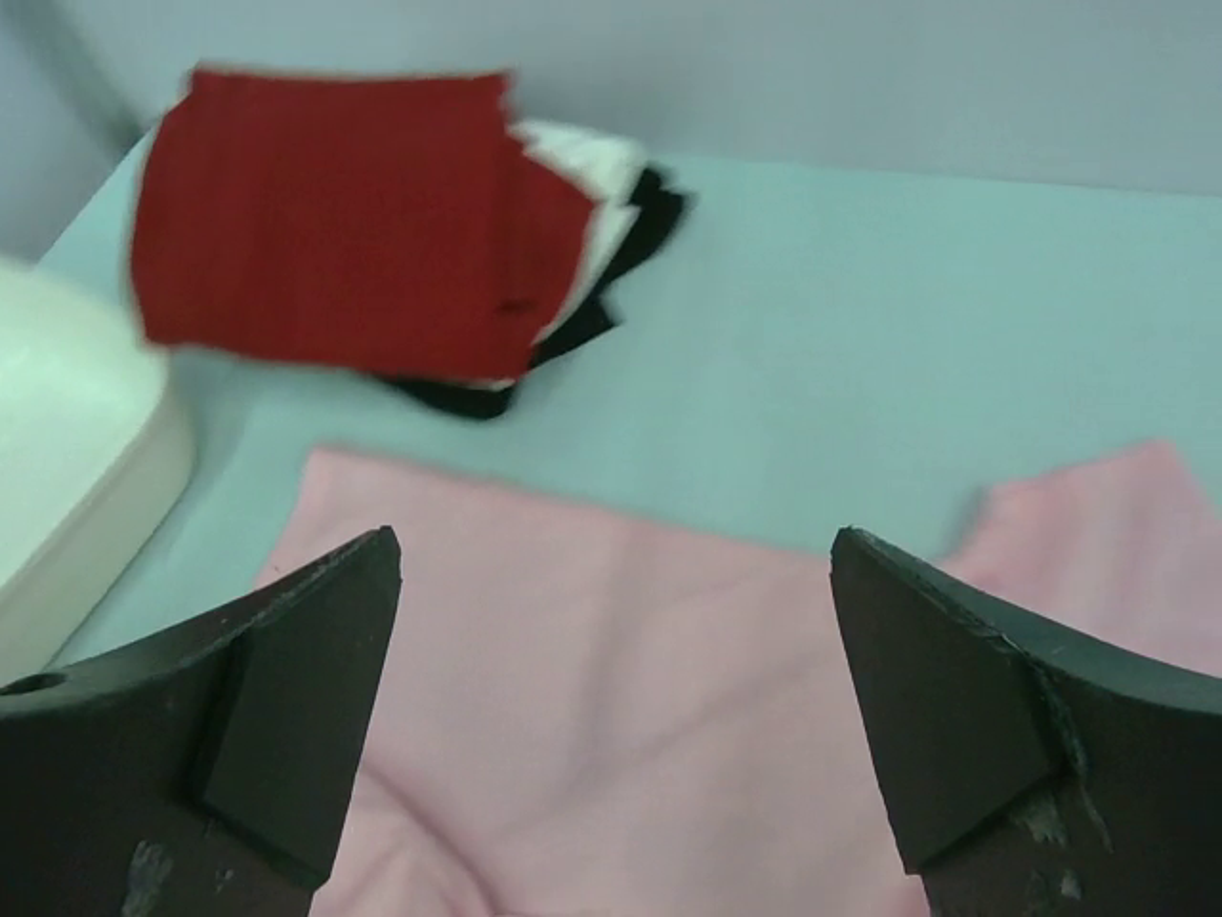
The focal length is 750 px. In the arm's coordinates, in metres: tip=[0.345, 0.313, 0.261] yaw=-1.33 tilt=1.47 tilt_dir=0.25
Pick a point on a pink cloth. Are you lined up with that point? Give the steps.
Pink cloth: at (617, 726)
Going straight down, the gripper lands at: (673, 775)
Gap right in the picture ≈ -0.026 m
Gap up in the picture ≈ 0.024 m
Picture right, in the arm's axes = (cos(yaw), sin(yaw)) = (cos(-1.33), sin(-1.33)) = (0.238, -0.971)
Picture up, in the arm's axes = (-sin(yaw), cos(yaw)) = (0.971, 0.238)
Move = gap right · picture right + gap up · picture up = -0.026 · (0.238, -0.971) + 0.024 · (0.971, 0.238) = (0.017, 0.031) m
Target = tip + move = (0.345, 0.313) + (0.017, 0.031) = (0.362, 0.344) m
Distance to move = √(0.017² + 0.031²) = 0.035 m
Lined up (within 0.02 m)? 0.035 ≥ 0.02, so no
